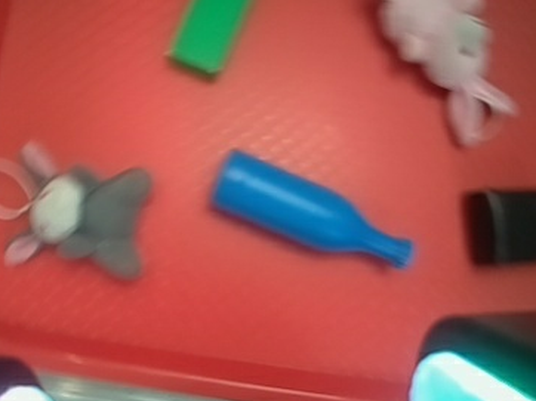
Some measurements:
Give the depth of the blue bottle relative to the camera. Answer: 0.240 m
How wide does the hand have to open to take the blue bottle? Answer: 0.030 m
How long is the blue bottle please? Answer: 0.106 m
